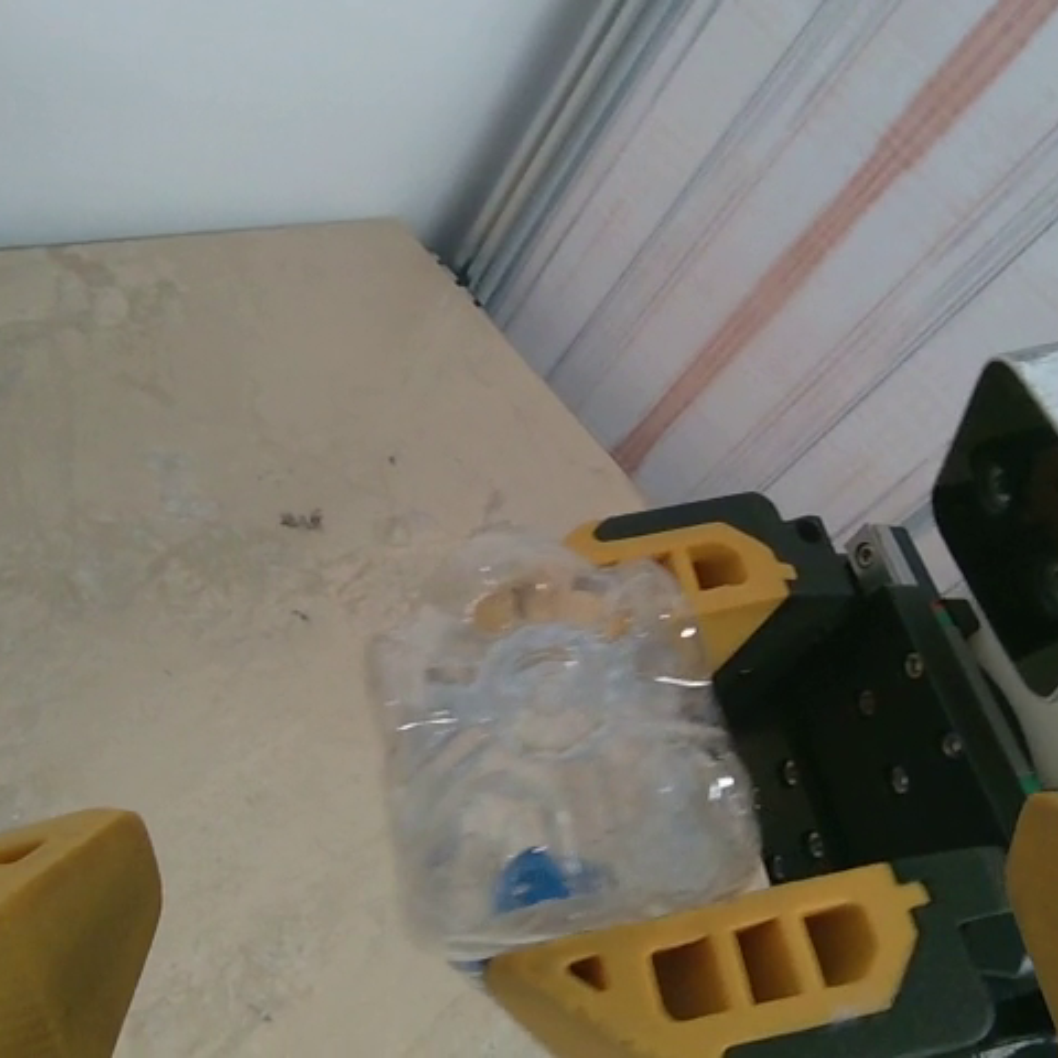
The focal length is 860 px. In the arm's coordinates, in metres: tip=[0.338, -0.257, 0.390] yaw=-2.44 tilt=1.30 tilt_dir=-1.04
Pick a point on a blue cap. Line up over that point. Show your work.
Blue cap: pixel (521, 880)
Spot straight below the gripper: (480, 907)
Error right in the image ≈ 0.006 m
Error up in the image ≈ 0.004 m
Image right, in the arm's axes = (cos(yaw), sin(yaw)) = (cos(-2.44), sin(-2.44)) = (-0.764, -0.645)
Image up, in the arm's axes = (-sin(yaw), cos(yaw)) = (0.645, -0.764)
Move = error right × image right + error up × image up = 0.006 × (-0.764, -0.645) + 0.004 × (0.645, -0.764) = (-0.002, -0.007) m
Target = tip + move = (0.338, -0.257) + (-0.002, -0.007) = (0.336, -0.264) m
Distance to move = √((-0.002)² + (-0.007)²) = 0.007 m
Lined up before the move (within 0.02 m)? 0.007 < 0.02, so yes
